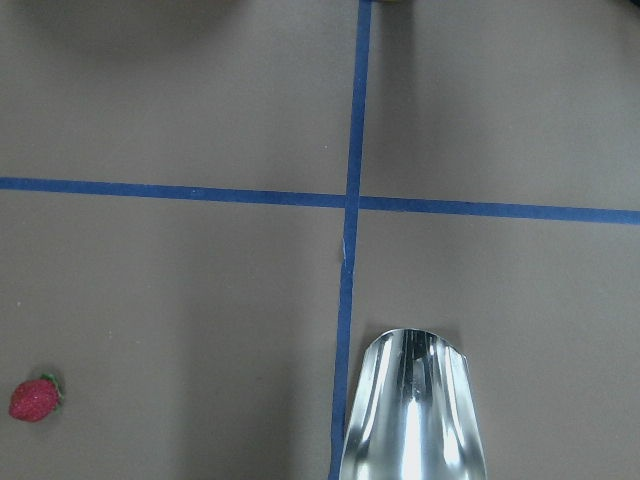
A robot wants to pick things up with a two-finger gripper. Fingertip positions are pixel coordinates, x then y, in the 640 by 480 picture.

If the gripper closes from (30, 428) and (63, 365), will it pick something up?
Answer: Yes

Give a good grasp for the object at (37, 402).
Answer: [[28, 365], [58, 425]]

